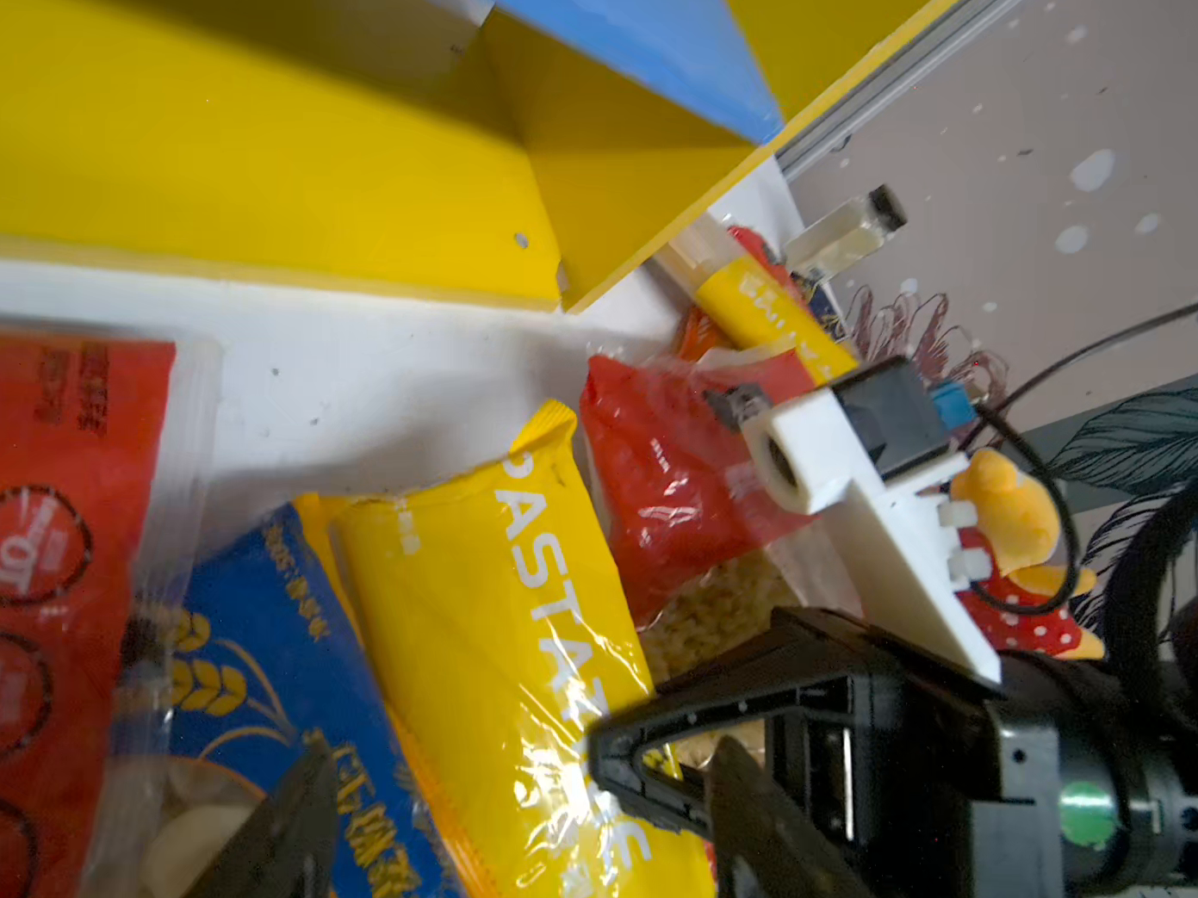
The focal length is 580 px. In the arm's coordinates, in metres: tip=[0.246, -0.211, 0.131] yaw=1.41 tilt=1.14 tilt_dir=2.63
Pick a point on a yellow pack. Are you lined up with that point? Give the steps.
Yellow pack: at (492, 607)
Going straight down, the gripper lands at: (291, 784)
Gap right in the picture ~ 0.035 m
Gap up in the picture ~ 0.043 m
Picture right, in the arm's axes = (cos(yaw), sin(yaw)) = (cos(1.41), sin(1.41)) = (0.160, 0.987)
Picture up, in the arm's axes = (-sin(yaw), cos(yaw)) = (-0.987, 0.160)
Move = gap right * picture right + gap up * picture up = 0.035 * (0.160, 0.987) + 0.043 * (-0.987, 0.160) = (-0.037, 0.041) m
New position = tip + move = (0.246, -0.211) + (-0.037, 0.041) = (0.209, -0.170) m
Length of the move = sqrt((-0.037)**2 + 0.041**2) = 0.055 m
Lined up (within 0.02 m)? 0.055 >= 0.02, so no
